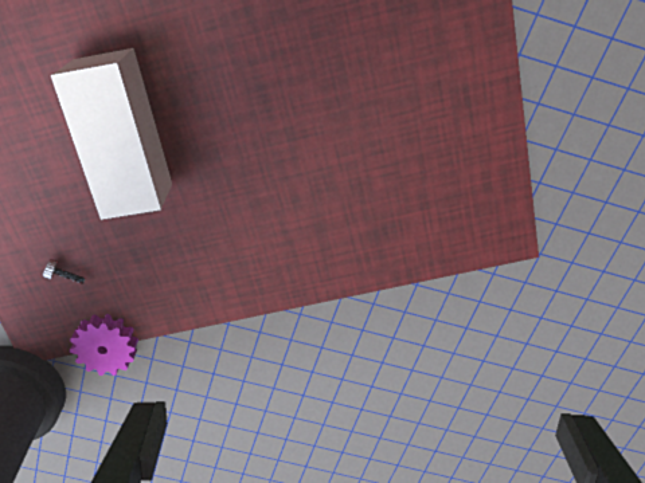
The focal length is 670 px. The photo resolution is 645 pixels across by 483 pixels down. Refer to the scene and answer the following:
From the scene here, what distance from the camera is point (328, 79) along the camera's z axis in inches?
17.69

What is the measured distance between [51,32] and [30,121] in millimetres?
65

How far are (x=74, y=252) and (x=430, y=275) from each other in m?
0.27

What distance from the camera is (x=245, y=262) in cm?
51.2

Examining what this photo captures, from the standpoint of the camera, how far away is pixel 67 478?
61.7cm

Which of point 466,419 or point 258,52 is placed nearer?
point 258,52

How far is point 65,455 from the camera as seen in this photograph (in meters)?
0.60

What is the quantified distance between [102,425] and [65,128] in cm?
27.5

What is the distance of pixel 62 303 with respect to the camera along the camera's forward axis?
0.53 m

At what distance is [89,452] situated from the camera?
1.977ft

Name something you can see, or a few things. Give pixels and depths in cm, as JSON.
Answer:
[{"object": "gear", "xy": [104, 345], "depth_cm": 52.9}, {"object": "block", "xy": [114, 133], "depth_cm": 41.7}, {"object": "bolt", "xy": [61, 273], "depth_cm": 50.3}]

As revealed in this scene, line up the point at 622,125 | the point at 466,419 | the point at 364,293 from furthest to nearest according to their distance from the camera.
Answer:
the point at 466,419
the point at 364,293
the point at 622,125

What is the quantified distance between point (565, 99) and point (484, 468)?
342mm

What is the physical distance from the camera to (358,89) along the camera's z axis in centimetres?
45.3

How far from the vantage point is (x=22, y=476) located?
615 mm

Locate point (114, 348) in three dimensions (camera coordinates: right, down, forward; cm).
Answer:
(-16.6, 8.5, 53.1)

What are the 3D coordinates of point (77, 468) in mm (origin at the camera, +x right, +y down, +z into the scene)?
(-226, 210, 611)
